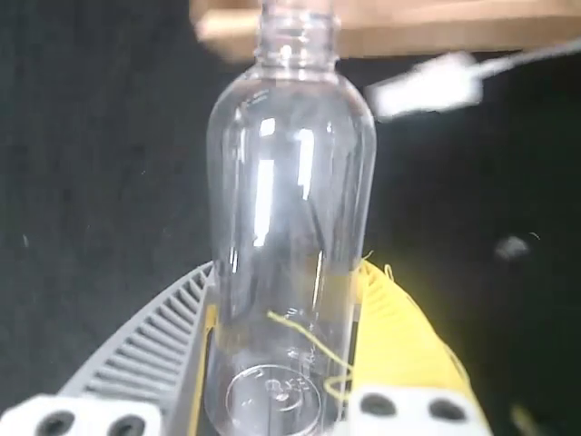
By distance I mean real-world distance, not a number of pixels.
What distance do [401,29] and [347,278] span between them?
0.107 meters

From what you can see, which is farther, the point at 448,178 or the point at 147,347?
the point at 448,178

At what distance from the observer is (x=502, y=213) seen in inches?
8.12

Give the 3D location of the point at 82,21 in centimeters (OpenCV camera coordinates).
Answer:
(-10.9, -10.6, 22.8)

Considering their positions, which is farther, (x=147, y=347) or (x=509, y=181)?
(x=509, y=181)

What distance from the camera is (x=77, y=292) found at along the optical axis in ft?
0.792

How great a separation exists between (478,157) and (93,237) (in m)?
0.212

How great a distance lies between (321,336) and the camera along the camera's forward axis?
111mm

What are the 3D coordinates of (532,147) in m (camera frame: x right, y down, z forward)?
(0.123, -0.032, 0.202)

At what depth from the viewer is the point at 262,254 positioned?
10.6 cm

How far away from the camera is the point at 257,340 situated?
0.112m

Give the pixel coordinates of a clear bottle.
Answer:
(291, 218)

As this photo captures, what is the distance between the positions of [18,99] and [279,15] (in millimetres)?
203

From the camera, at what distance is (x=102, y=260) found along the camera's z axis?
9.36 inches

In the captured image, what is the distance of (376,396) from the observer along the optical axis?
76 millimetres

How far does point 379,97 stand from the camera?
20.9 cm
